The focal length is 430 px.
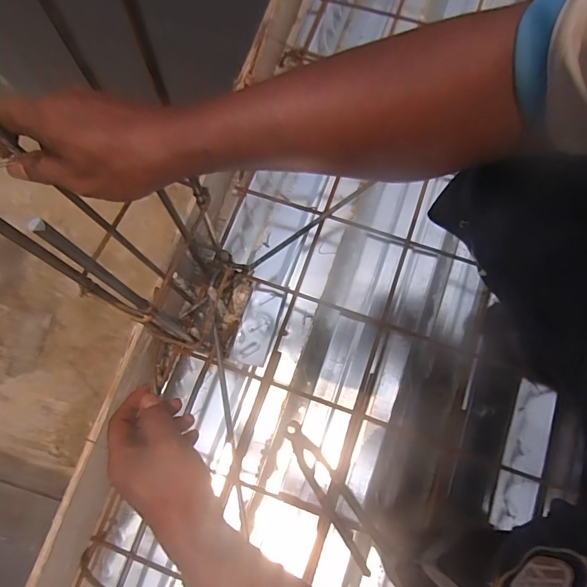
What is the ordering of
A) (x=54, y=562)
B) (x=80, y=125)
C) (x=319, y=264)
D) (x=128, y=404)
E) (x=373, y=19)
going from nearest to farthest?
(x=80, y=125)
(x=128, y=404)
(x=54, y=562)
(x=319, y=264)
(x=373, y=19)

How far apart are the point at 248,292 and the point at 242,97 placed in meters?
0.51

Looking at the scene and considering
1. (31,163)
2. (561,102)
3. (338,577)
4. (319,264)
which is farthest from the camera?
(319,264)

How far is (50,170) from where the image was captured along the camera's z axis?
0.29 metres

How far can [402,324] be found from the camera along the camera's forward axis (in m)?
0.71

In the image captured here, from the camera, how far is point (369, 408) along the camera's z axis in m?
0.67

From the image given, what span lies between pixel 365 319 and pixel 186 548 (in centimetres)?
47.4

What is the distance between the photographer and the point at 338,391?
691 mm

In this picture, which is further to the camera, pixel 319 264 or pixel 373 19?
pixel 373 19

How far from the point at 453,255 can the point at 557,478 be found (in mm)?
369

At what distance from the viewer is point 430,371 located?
72.0 centimetres

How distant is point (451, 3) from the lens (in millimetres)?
921

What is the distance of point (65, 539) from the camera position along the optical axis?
592mm

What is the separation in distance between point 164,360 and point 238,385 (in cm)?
13.4

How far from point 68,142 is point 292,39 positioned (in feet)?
2.76

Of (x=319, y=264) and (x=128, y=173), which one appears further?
(x=319, y=264)

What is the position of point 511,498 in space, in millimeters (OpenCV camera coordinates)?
(332, 313, 653)

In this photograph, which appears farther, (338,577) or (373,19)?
(373,19)

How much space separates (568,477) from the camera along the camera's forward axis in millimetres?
632

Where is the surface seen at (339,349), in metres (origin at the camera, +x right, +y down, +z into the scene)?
(0.076, 0.093, 0.708)

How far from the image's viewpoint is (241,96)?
0.27 m

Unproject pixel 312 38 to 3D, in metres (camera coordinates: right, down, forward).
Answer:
(0.040, -0.531, 0.918)

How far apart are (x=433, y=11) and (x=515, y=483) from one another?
98.0 cm
